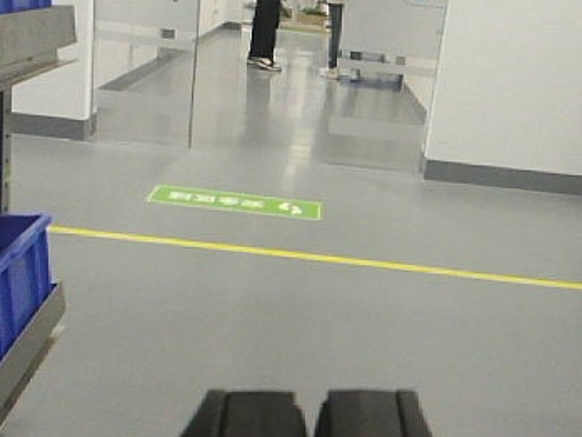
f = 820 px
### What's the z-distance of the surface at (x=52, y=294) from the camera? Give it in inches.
58.5 inches.

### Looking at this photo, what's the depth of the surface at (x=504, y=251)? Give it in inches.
Somewhere near 127.4 inches.

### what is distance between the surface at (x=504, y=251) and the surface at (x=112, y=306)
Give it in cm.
Approximately 161.4 centimetres.

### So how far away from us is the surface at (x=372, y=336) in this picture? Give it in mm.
It's roughly 2367 millimetres from the lens.

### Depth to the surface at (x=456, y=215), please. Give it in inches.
Somewhere near 143.0 inches.

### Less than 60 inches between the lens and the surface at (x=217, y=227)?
No.

